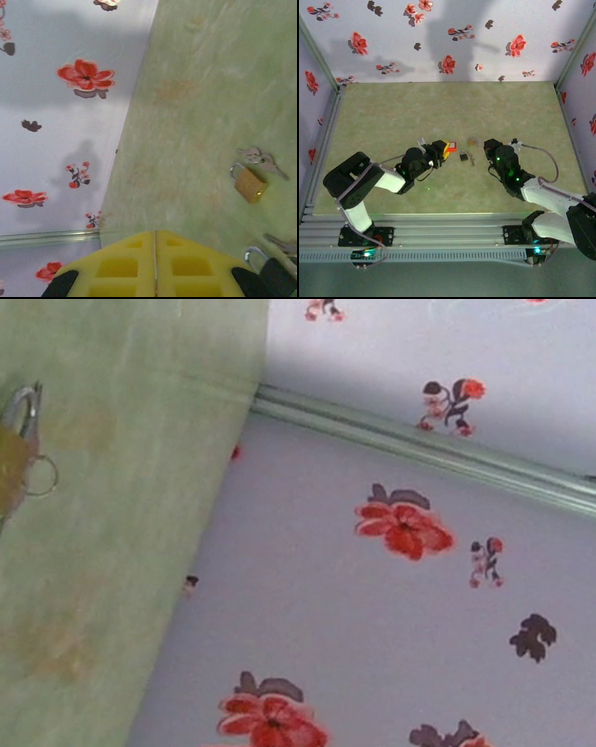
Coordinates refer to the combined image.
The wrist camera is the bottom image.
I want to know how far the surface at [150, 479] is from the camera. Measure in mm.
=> The camera is 426 mm from the surface at [150, 479].
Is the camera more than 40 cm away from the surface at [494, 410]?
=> yes
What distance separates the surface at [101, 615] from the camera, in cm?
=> It's about 40.3 cm away.
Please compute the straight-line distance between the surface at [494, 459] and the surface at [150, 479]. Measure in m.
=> Straight line: 0.505 m.
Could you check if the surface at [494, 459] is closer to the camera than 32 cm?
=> no
